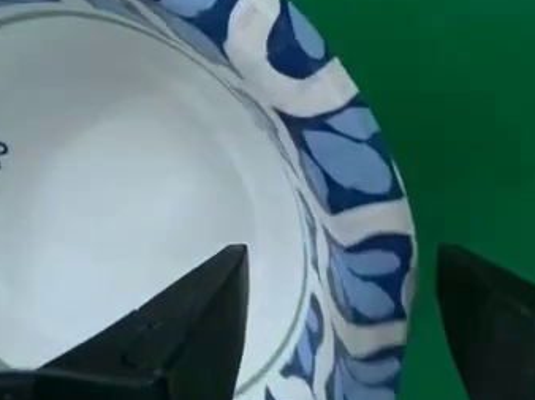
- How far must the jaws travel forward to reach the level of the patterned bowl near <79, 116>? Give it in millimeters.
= 44
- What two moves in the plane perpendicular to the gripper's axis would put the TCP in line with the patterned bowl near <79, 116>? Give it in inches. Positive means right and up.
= (-2.8, 0.9)
